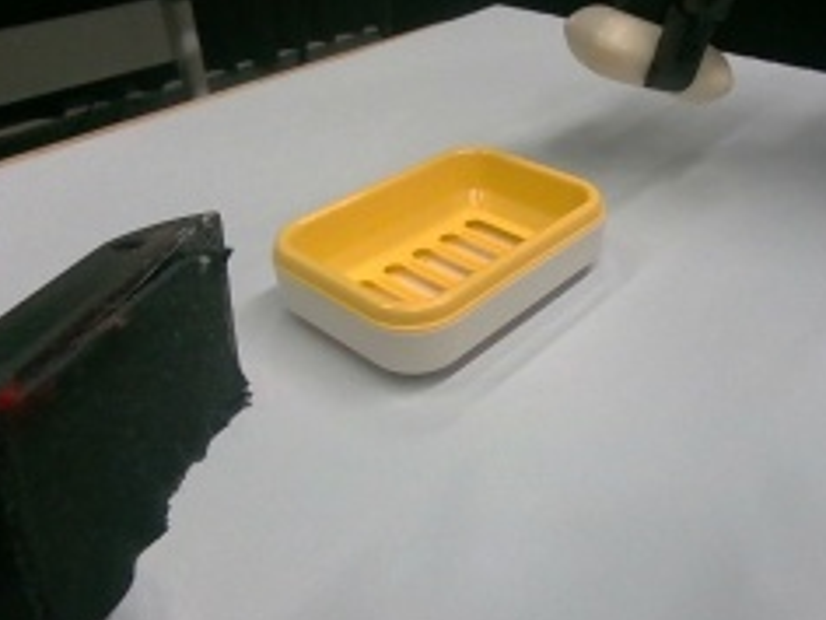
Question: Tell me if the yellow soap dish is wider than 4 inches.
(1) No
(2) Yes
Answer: (2) Yes

